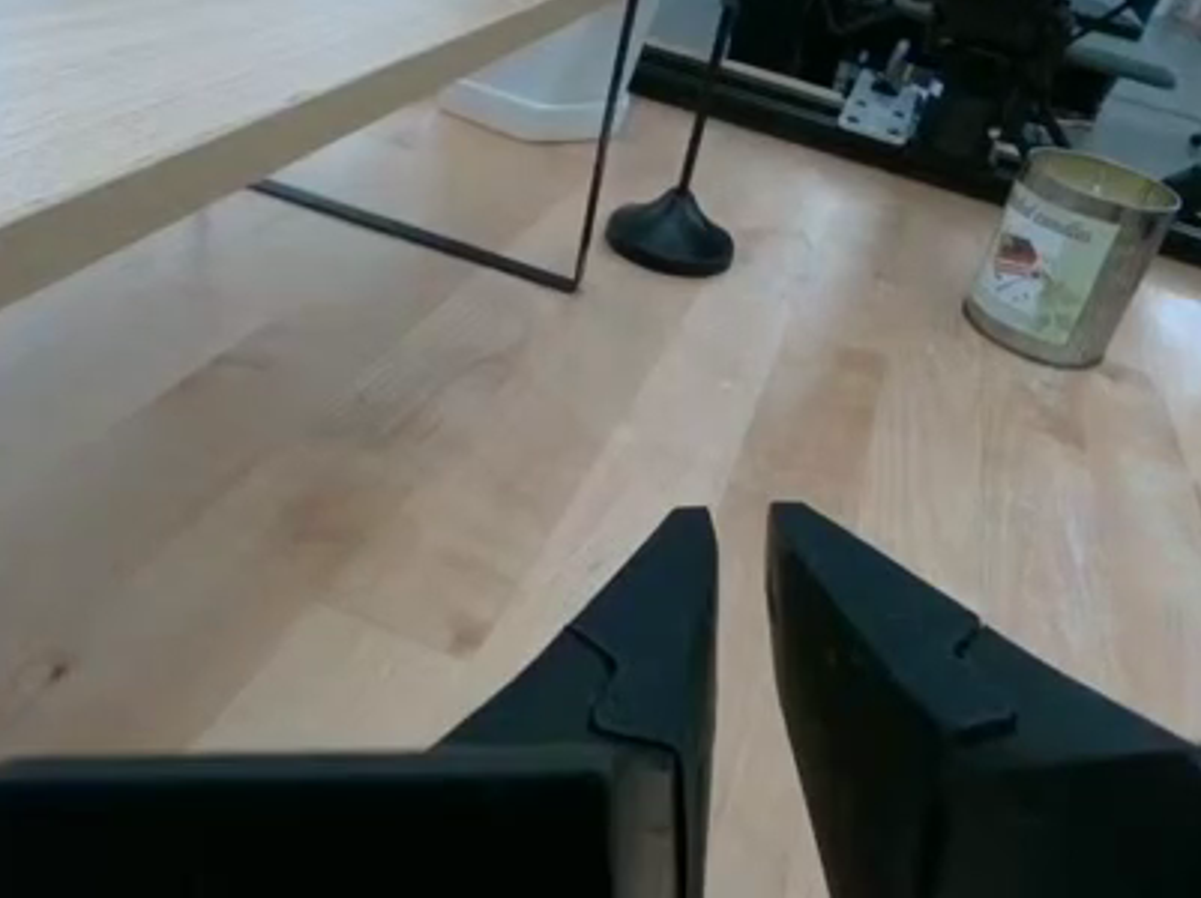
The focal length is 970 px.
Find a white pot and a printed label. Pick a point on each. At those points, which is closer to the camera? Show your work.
White pot: at (531, 94), depth ≈ 59.1 cm
Printed label: at (1037, 279), depth ≈ 47.5 cm
Comparison: 47.5 < 59.1
Closer: printed label
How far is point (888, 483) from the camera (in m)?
0.372
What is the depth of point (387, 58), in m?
0.214
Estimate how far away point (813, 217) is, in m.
0.596
